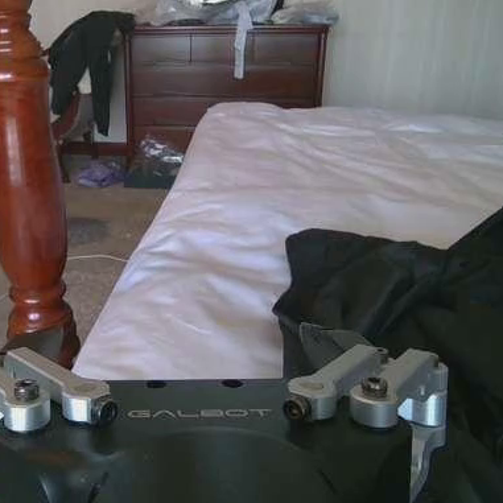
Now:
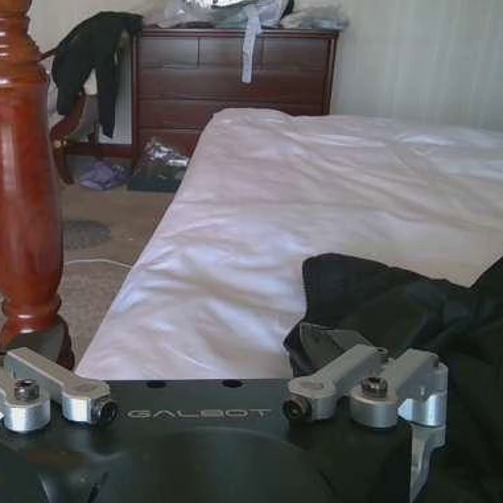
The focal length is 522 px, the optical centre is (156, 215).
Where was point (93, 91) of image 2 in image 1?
[87, 90]
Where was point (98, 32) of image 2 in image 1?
[91, 31]
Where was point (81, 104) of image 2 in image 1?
[75, 104]
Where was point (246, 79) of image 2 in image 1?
[238, 75]
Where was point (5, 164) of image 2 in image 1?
[11, 155]
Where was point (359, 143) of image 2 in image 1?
[349, 132]
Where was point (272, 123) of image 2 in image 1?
[264, 116]
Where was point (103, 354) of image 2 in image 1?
[109, 326]
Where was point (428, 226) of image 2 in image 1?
[414, 206]
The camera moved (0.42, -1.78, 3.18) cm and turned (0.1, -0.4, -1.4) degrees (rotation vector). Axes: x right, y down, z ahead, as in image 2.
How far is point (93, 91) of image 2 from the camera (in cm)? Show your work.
Same point in image 1: (87, 90)
Lens distortion: small
Without the rotation = (87, 90) rotated by (-0.1, 0.4, 1.4) degrees = (94, 89)
Disparity in y = 89 − 91 = -2 px, too small to triangulate
Depth by eye ≈ 284.7 cm
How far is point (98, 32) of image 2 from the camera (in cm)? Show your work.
Same point in image 1: (91, 31)
Lens distortion: small
Without the rotation = (91, 31) rotated by (-0.1, 0.4, 1.4) degrees = (99, 31)
Disparity in x = 99 − 98 = 1 px, too small to triangulate
Depth by eye ≈ 273.1 cm
